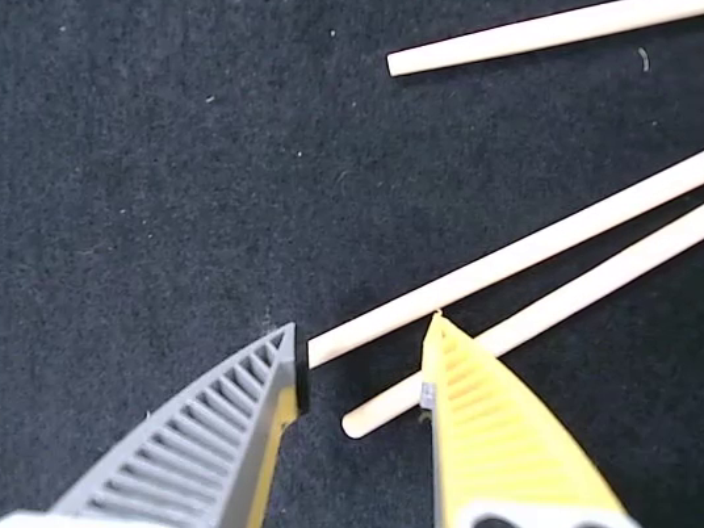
1. Please tell me the depth of the spot at pixel [374, 28] as seen from the camera. A rough figure will do. Spell it out.
thirteen centimetres
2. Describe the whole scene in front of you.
Three pale, slender sticks lie on a dark, fabric-like surface dotted with bits of lint. Two gripper fingers, one grey and one yellow, reach in from the bottom of the view. Two of the sticks run close together near the fingertips, while the third lies apart near the top right.
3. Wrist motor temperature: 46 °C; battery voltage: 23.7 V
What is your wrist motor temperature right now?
46 °C
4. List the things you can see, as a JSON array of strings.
["pale stick", "pale stick", "pale stick", "grey gripper finger", "yellow gripper finger", "dark surface"]
5. I want to know how far the black table near [125, 138] is from the camera. A rough figure will do. Spell it out.
fourteen centimetres
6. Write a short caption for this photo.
A grey and yellow gripper reaches toward pale sticks on a dark surface.
